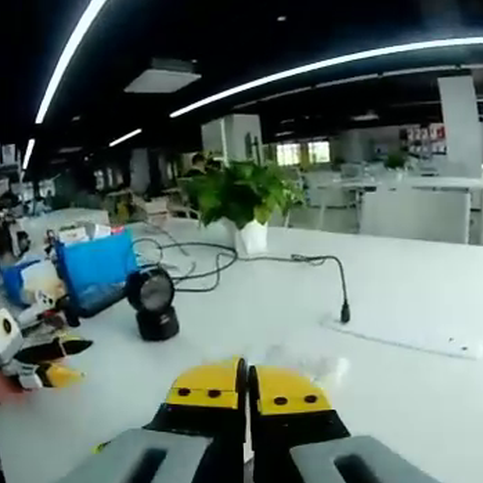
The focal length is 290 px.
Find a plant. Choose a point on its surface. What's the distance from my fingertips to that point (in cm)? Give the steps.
Where the fingertips would meet: pixel (285, 339), depth ≈ 12.8 cm
Plant: pixel (241, 193), depth ≈ 89.8 cm
Forward = object depth − fingertip depth = 89.8 − 12.8 = 77.0 cm
Right of the fingertips ≈ -7.2 cm
Down from the fingertips ≈ -13.8 cm
Total distance = √(forward² + right² + down²) = √(77.0² + (-7.2)² + (-13.8)²) = 78.6 cm
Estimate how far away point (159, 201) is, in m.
1.443
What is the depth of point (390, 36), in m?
2.975
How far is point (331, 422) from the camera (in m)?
0.064
